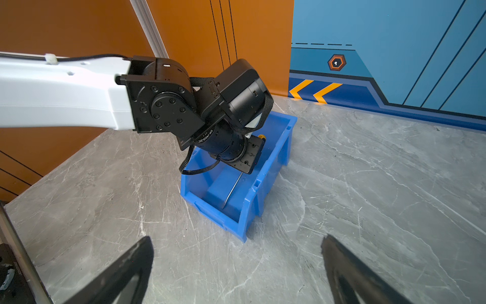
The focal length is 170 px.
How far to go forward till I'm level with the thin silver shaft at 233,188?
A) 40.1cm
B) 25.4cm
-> B
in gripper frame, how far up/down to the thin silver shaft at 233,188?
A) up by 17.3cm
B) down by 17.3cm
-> B
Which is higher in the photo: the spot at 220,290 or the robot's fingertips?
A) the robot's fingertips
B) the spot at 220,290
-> A
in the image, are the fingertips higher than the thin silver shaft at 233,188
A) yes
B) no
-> B
